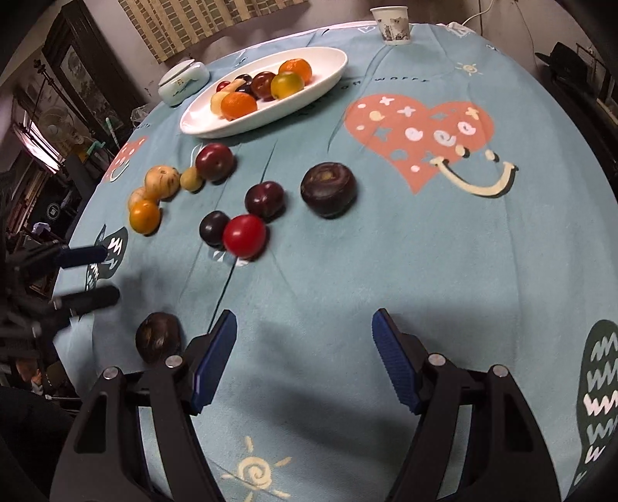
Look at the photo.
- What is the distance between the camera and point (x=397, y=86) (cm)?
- about 21.5 cm
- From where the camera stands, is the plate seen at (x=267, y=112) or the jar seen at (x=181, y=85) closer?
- the plate
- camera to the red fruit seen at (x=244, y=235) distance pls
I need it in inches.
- about 6.2 in
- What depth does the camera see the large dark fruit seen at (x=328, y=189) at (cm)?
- about 15.5 cm
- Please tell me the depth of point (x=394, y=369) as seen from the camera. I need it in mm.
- about 82 mm
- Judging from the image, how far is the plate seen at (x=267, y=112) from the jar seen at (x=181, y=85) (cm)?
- about 39.0 cm
